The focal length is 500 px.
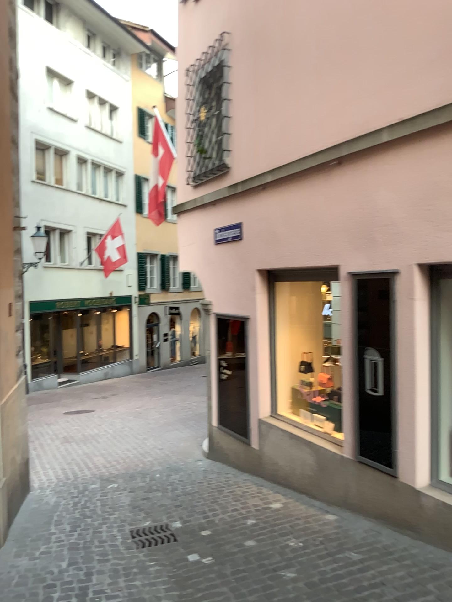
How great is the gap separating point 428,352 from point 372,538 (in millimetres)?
1520

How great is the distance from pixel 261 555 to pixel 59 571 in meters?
1.52

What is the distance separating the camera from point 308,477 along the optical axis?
16.4ft

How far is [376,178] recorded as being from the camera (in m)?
4.12

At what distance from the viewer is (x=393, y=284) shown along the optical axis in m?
3.96

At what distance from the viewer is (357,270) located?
436 centimetres

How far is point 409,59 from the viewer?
3.79 m

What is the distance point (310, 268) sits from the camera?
4.93 m

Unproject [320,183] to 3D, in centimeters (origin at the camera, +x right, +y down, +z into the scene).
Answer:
(88, -110, 475)

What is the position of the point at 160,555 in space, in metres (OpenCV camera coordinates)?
(-0.53, 2.03, 3.97)

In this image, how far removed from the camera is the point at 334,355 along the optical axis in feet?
15.4

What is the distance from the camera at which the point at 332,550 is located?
3.79 m

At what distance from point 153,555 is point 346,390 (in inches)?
83.5

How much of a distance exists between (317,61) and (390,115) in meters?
1.19

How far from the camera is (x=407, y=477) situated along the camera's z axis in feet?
13.1

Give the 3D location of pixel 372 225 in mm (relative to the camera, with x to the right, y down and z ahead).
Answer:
(1209, -613, 4176)
